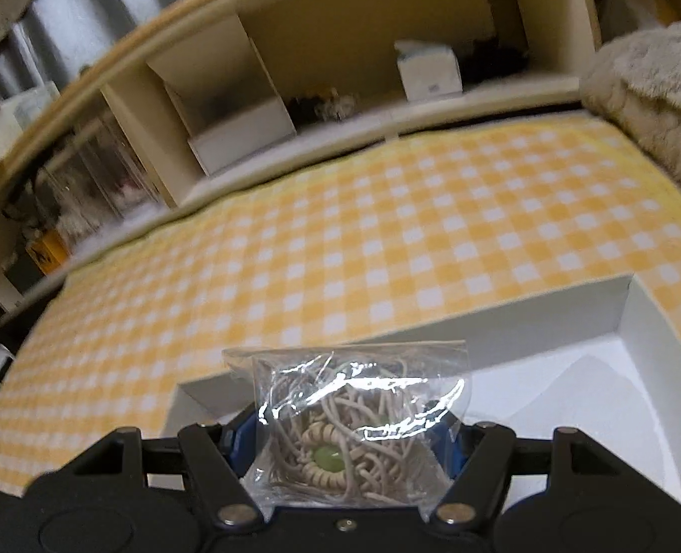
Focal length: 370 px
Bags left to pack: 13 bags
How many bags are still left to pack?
There are 13 bags left to pack.
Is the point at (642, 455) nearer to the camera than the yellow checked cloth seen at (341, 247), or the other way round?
the point at (642, 455)
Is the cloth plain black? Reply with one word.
No
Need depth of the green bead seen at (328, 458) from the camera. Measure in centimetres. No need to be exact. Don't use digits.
eleven centimetres
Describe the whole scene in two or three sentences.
A black gripper holds a clear plastic bag with pale cords and a round green piece inside, over an open white box. The box sits on a surface covered with a yellow and white checked cloth. Behind it is a wooden shelf with compartments holding boxes and other small items.
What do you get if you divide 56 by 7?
It is 8.
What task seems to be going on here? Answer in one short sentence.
A gripper seems to be moving a small clear bag of corded jewellery into or out of a white box.
